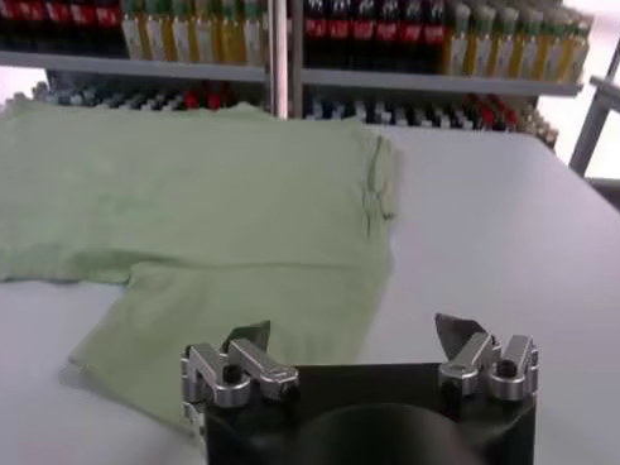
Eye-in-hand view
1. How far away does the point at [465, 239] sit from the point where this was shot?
Approximately 38.8cm.
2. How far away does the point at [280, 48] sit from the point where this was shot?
Approximately 117.1cm.
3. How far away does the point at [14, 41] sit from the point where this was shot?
Approximately 133.9cm.
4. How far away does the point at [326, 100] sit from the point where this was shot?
Approximately 152.4cm.
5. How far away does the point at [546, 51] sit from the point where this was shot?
Approximately 119.7cm.
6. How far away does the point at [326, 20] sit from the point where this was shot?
Approximately 122.4cm.
